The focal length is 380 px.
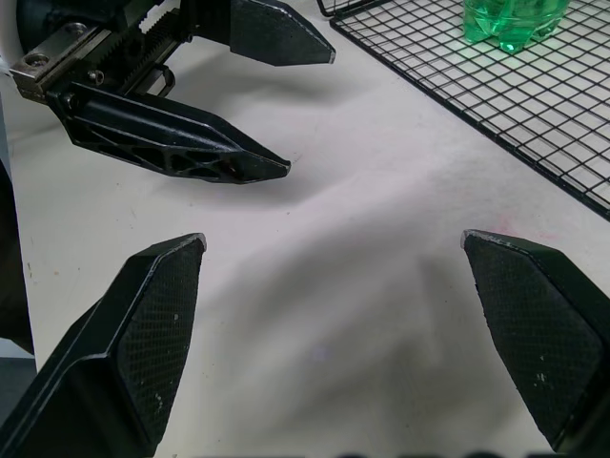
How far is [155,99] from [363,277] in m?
0.102

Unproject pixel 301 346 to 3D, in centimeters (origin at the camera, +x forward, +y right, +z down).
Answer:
(14.1, 0.1, 4.5)

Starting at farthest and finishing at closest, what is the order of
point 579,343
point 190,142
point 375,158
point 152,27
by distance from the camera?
point 375,158 → point 152,27 → point 190,142 → point 579,343

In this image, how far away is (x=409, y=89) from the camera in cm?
23.1

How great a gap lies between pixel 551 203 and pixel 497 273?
10.6cm

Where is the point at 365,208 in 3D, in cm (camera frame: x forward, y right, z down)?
(17.9, 3.1, -0.9)

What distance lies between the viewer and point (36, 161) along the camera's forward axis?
236 millimetres

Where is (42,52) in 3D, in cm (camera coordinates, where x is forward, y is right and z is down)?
(11.5, -8.0, -5.5)

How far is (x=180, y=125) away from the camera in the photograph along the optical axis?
4.58 inches

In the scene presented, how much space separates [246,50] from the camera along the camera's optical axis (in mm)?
185

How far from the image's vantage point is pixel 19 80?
0.111m

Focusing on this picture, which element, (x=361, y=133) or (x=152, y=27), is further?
(x=361, y=133)

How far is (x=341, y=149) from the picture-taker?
0.205 m

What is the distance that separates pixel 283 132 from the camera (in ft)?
0.711

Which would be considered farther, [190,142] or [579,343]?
[190,142]

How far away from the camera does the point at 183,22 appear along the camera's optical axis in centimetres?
16.9

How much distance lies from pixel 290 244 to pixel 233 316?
0.041m

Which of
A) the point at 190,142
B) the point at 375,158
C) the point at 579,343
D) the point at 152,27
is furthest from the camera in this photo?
the point at 375,158

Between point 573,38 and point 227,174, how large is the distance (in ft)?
0.833

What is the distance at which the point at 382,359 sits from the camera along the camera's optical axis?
0.135m

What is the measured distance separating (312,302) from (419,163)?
9.4 cm

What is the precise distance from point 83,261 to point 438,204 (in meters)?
0.174
